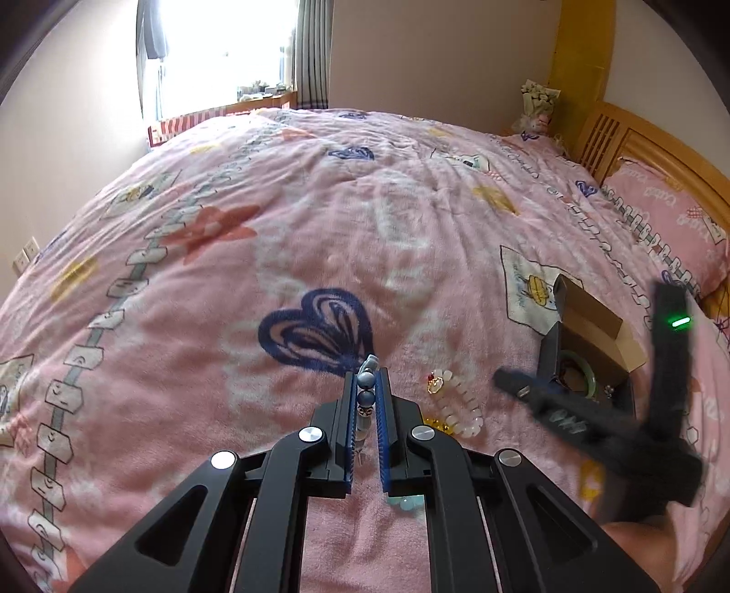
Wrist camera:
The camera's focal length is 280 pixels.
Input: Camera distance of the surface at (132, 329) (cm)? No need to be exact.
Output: 25 centimetres
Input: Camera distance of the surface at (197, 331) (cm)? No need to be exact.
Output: 26 centimetres
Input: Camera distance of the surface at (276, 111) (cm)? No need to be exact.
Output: 94 centimetres
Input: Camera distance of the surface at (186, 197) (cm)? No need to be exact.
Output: 45 centimetres
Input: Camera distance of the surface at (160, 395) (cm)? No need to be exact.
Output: 21 centimetres
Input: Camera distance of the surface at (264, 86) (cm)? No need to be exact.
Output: 153 centimetres
